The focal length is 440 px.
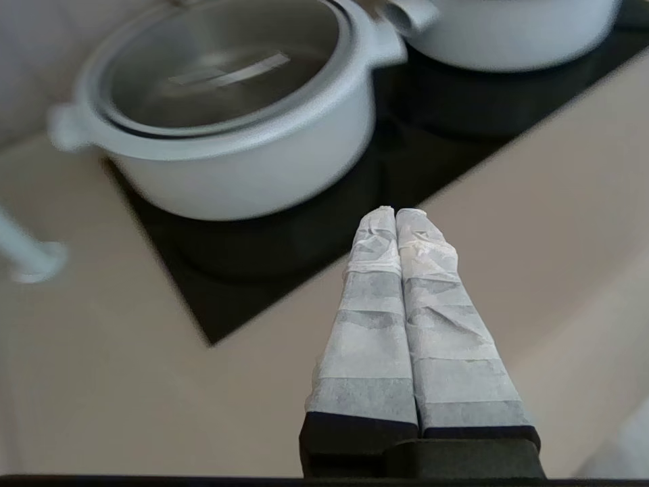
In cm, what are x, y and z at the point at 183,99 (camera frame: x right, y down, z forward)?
(-19.6, -20.3, 63.6)

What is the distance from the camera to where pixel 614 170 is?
1.533 ft

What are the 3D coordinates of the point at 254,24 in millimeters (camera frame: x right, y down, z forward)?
(-98, -311, 636)

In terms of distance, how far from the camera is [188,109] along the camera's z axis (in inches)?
24.74

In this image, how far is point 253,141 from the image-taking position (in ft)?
1.314

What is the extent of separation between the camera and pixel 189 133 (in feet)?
1.369

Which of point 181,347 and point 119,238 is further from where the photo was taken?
point 119,238

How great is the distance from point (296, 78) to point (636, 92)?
0.448 metres

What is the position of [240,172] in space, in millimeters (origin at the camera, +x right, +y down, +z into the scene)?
(-81, -69, 437)

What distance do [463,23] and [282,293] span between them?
422mm

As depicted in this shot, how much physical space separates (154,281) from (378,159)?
0.288 m

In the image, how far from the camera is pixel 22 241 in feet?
1.599

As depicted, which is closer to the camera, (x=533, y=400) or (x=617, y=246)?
(x=533, y=400)

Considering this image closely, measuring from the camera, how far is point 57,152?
0.633 metres

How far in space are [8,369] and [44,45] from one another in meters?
0.417

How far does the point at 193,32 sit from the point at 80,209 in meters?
0.287

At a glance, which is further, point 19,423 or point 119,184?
point 119,184

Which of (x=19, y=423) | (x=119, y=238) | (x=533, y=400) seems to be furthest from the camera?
(x=119, y=238)

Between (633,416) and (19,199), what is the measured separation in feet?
2.327

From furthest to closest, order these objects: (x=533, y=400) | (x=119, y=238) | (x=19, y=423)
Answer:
(x=119, y=238) → (x=19, y=423) → (x=533, y=400)

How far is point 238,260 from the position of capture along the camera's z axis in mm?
476

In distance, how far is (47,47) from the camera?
1.990 feet

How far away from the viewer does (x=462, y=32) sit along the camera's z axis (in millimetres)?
575
